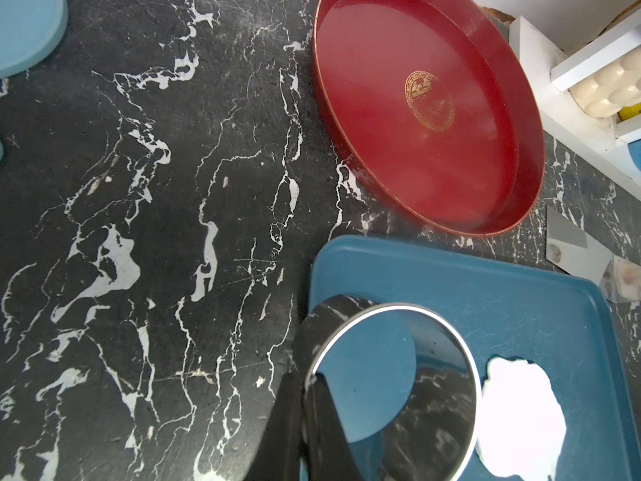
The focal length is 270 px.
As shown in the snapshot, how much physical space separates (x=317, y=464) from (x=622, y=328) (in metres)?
0.49

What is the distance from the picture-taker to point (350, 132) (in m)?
0.25

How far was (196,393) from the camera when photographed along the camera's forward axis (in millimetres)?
167

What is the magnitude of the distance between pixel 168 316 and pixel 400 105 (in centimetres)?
28.2

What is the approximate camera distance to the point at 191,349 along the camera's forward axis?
0.558 feet

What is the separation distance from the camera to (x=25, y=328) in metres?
0.14

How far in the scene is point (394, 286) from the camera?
9.29 inches

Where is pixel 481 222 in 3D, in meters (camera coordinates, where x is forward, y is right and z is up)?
(0.296, 0.171, 0.018)

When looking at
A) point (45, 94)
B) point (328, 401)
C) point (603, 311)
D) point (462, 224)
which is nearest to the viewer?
point (328, 401)

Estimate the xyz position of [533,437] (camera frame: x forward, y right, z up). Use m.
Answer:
(0.259, 0.192, -0.167)

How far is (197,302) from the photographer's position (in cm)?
17.7

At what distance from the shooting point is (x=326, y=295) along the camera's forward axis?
210mm

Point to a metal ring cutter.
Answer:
(441, 417)

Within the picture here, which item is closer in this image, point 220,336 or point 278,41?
point 220,336

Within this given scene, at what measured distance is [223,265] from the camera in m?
0.19

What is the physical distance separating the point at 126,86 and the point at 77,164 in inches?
2.52

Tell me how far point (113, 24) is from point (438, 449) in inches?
12.54

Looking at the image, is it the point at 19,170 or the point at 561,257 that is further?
the point at 561,257
